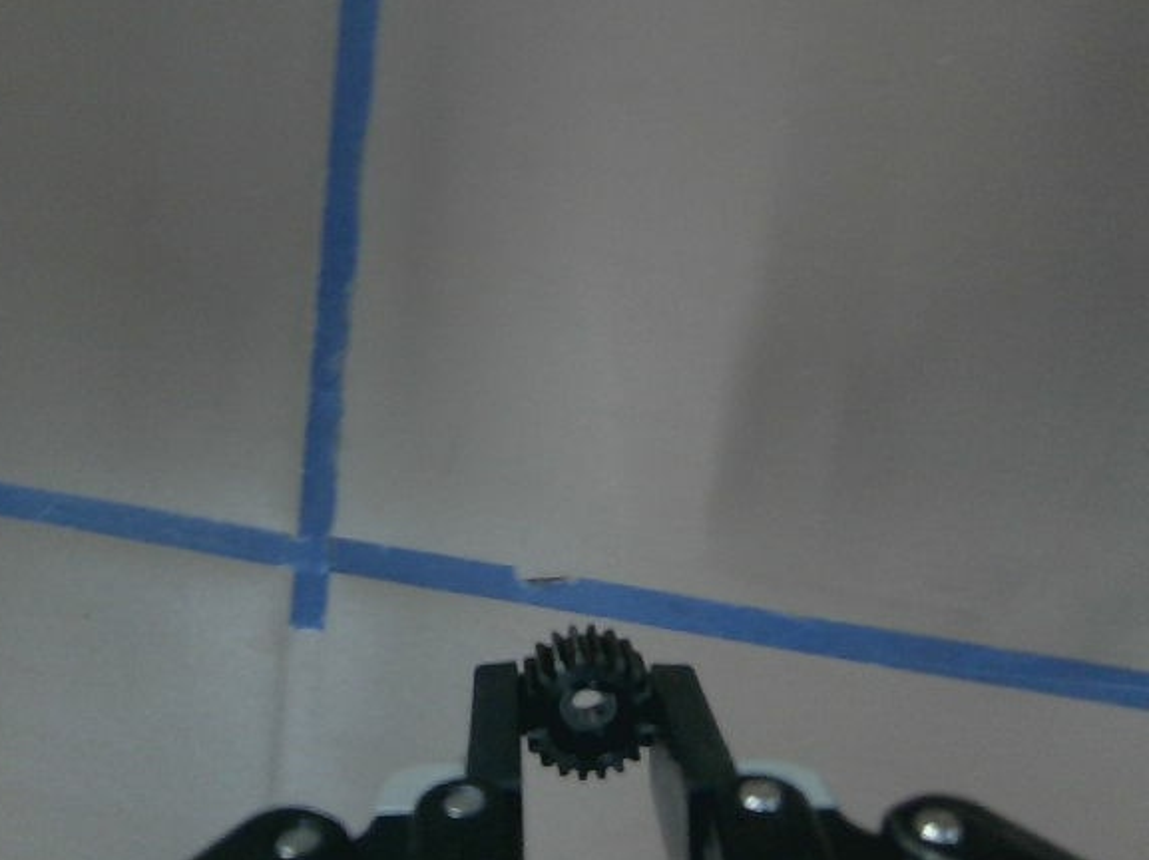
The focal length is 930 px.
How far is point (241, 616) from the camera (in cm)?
25.7
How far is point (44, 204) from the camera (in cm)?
24.6
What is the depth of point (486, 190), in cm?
23.0
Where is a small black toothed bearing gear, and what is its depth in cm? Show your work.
Position in the image: (584, 683)
Edge pixels: (578, 631), (594, 771)
Apparent size = sqrt((594 - 578)^2 + (771 - 631)^2) = 141 px
Actual size: about 2.2 cm
Depth = focal length * actual size / apparent size = 930 * 2.2 / 141 = 14.5 cm
